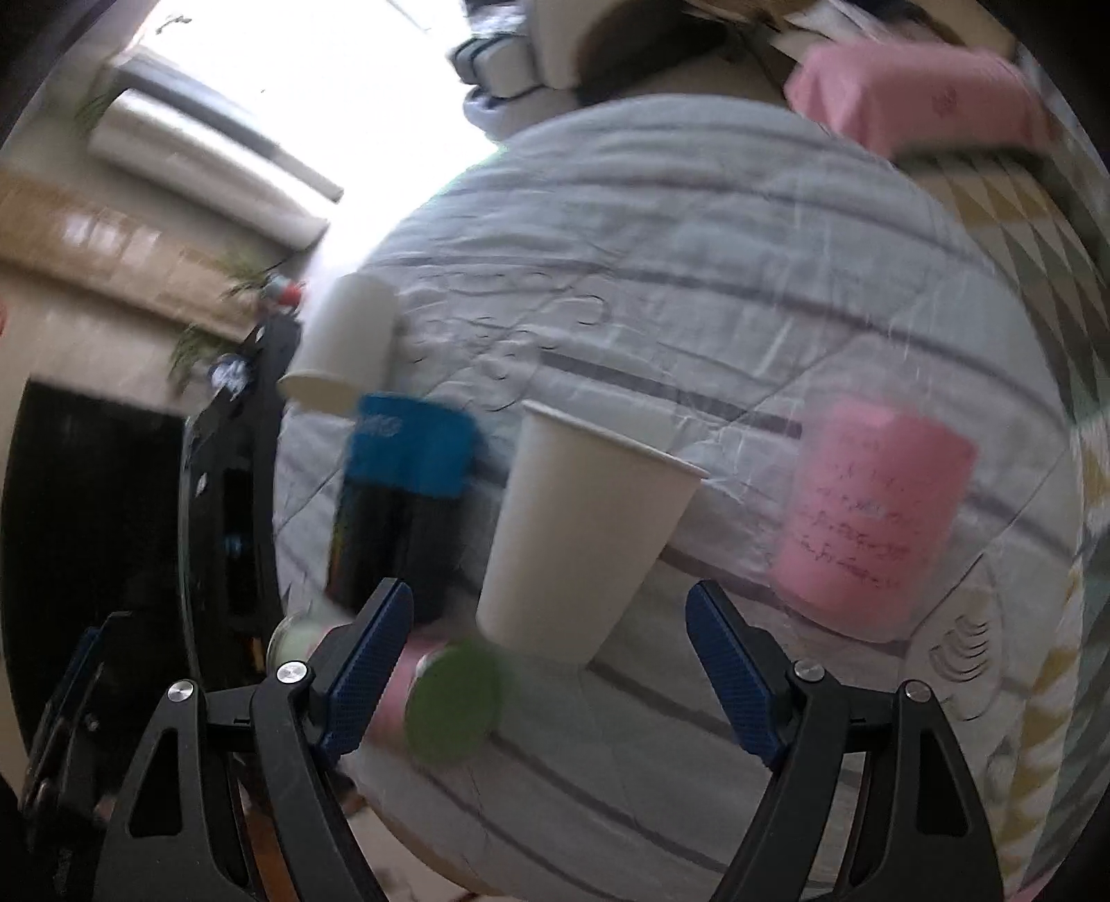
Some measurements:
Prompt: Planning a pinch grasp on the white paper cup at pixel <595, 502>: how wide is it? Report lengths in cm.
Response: 5.8 cm

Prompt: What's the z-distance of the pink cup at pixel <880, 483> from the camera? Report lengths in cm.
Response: 9.4 cm

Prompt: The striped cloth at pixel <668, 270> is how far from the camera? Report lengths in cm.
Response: 19.5 cm

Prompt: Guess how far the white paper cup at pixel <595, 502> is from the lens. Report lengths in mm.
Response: 134 mm

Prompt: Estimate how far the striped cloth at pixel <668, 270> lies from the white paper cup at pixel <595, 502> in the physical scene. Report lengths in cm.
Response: 13.6 cm

